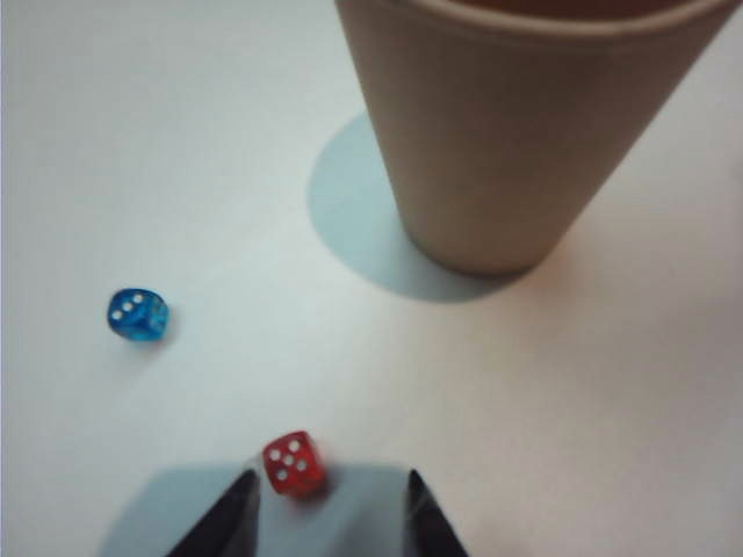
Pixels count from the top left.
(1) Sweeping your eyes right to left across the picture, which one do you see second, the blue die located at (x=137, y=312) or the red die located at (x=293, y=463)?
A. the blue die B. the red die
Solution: A
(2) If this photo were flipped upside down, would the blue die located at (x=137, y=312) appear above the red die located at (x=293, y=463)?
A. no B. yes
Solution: A
